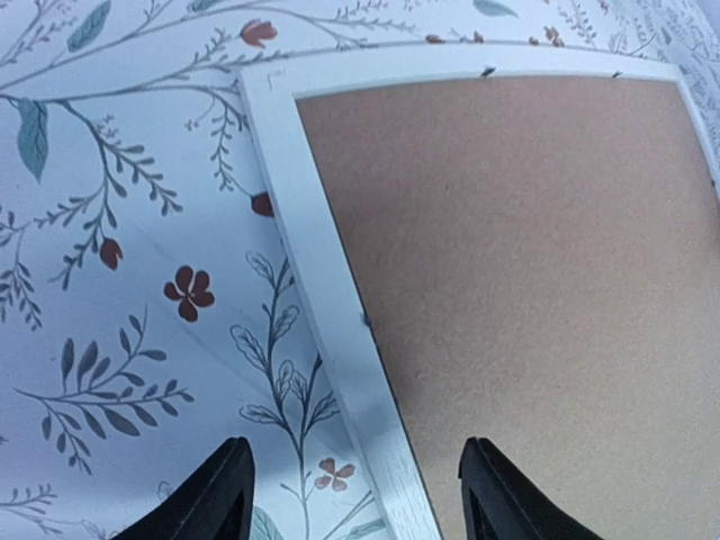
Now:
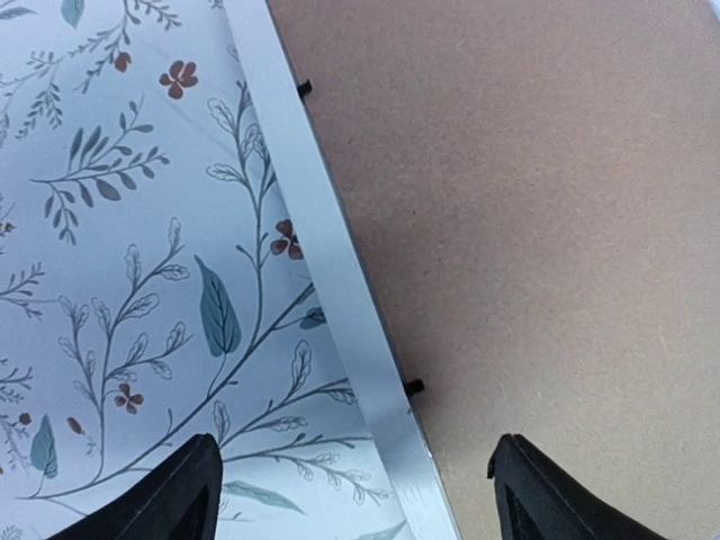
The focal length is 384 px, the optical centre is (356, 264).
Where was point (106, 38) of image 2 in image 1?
[83, 209]
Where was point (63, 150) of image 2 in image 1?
[51, 362]
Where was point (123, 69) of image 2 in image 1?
[112, 265]
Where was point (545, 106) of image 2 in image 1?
[564, 318]
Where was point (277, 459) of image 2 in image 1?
out of view
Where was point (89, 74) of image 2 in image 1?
[68, 262]
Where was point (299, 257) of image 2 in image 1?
[343, 488]
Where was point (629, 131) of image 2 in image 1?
[626, 318]
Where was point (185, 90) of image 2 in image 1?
[199, 310]
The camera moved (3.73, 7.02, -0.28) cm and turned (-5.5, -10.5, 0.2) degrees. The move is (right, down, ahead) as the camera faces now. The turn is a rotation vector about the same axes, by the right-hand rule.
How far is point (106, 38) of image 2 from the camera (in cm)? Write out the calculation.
Match in image 1: (83, 209)
Lens distortion: too large to triangulate
Depth by eye: about 12.4 cm
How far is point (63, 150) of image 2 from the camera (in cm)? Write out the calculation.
Match in image 1: (51, 362)
Lens distortion: too large to triangulate
Depth by eye: about 12.1 cm
